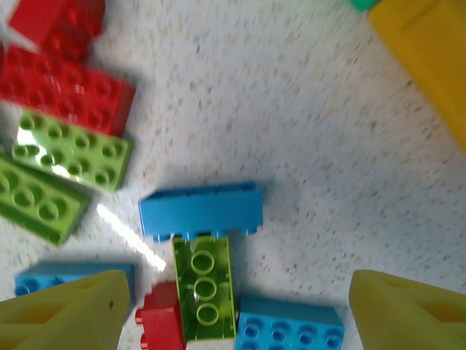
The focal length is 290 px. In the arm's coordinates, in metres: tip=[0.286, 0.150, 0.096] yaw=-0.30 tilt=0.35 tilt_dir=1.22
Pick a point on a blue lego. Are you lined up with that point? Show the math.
Blue lego: pixel (188, 211)
Spot straight below the gripper: (235, 233)
Gap right in the picture: about -0.023 m
Gap up in the picture: about 0.012 m
Picture right, in the arm's axes = (cos(yaw), sin(yaw)) = (cos(-0.30), sin(-0.30)) = (0.955, -0.296)
Picture up, in the arm's axes = (-sin(yaw), cos(yaw)) = (0.296, 0.955)
Move = gap right * picture right + gap up * picture up = -0.023 * (0.955, -0.296) + 0.012 * (0.296, 0.955) = (-0.018, 0.018) m
New position = tip + move = (0.286, 0.150) + (-0.018, 0.018) = (0.268, 0.168) m
Distance to move = sqrt((-0.018)^2 + 0.018^2) = 0.025 m
Lined up (within 0.02 m)? 0.025 >= 0.02, so no
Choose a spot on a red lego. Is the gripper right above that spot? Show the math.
Red lego: pixel (59, 87)
Spot straight below the gripper: (235, 233)
Gap right in the picture: about -0.092 m
Gap up in the picture: about 0.077 m
Picture right, in the arm's axes = (cos(yaw), sin(yaw)) = (cos(-0.30), sin(-0.30)) = (0.955, -0.296)
Picture up, in the arm's axes = (-sin(yaw), cos(yaw)) = (0.296, 0.955)
Move = gap right * picture right + gap up * picture up = -0.092 * (0.955, -0.296) + 0.077 * (0.296, 0.955) = (-0.065, 0.101) m
New position = tip + move = (0.286, 0.150) + (-0.065, 0.101) = (0.221, 0.251) m
Distance to move = sqrt((-0.065)^2 + 0.101^2) = 0.120 m
Lined up (within 0.02 m)? 0.120 >= 0.02, so no
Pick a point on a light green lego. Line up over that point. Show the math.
Light green lego: pixel (63, 149)
Spot straight below the gripper: (235, 233)
Gap right in the picture: about -0.099 m
Gap up in the picture: about 0.045 m
Picture right, in the arm's axes = (cos(yaw), sin(yaw)) = (cos(-0.30), sin(-0.30)) = (0.955, -0.296)
Picture up, in the arm's axes = (-sin(yaw), cos(yaw)) = (0.296, 0.955)
Move = gap right * picture right + gap up * picture up = -0.099 * (0.955, -0.296) + 0.045 * (0.296, 0.955) = (-0.081, 0.072) m
New position = tip + move = (0.286, 0.150) + (-0.081, 0.072) = (0.205, 0.222) m
Distance to move = sqrt((-0.081)^2 + 0.072^2) = 0.108 m
Lined up already (within 0.02 m)? 0.108 >= 0.02, so no
